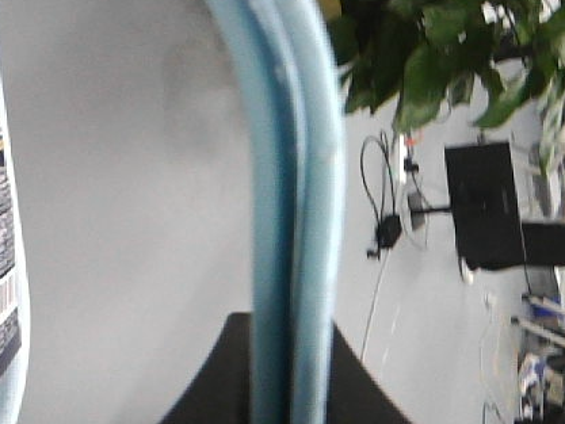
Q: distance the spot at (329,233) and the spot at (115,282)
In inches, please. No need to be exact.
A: 52in
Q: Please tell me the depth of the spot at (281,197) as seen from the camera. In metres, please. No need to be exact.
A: 0.08m
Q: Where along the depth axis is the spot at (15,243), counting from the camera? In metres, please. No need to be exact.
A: 0.25m
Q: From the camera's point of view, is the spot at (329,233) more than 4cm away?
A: yes
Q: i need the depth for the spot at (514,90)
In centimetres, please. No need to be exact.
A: 146cm
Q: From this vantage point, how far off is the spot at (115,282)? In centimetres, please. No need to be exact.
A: 136cm
